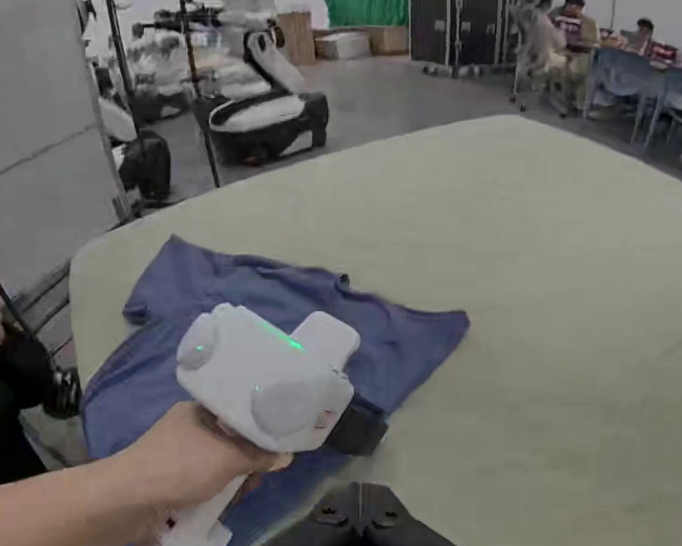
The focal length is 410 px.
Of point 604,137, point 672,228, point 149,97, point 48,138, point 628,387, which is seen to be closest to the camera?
point 628,387

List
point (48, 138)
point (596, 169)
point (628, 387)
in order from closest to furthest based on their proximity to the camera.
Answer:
point (628, 387) < point (596, 169) < point (48, 138)

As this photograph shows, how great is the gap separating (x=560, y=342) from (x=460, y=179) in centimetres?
50.8

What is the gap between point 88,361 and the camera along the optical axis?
1.633 ft

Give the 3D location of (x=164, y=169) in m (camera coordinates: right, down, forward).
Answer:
(-0.963, -0.585, 2.071)

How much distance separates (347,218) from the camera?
2.446 feet

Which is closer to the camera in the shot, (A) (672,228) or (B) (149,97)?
(A) (672,228)

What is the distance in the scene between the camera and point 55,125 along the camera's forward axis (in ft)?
4.387

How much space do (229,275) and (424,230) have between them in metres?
0.333

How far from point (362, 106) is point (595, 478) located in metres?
3.667

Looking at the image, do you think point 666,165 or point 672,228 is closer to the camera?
point 672,228

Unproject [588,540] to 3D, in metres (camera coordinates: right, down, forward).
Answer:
(0.216, 0.228, 0.257)

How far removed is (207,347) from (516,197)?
0.737 metres

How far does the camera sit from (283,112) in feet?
7.343

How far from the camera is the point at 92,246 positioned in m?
0.777

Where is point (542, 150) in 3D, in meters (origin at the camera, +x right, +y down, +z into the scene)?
(0.565, -0.363, 1.045)

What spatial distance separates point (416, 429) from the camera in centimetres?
37.8

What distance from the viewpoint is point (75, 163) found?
1.458m

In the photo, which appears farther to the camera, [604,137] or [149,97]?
[149,97]

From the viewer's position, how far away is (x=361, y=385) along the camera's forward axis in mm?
427

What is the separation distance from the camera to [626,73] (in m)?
2.328

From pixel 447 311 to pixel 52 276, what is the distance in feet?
5.329

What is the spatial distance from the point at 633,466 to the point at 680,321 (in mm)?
290
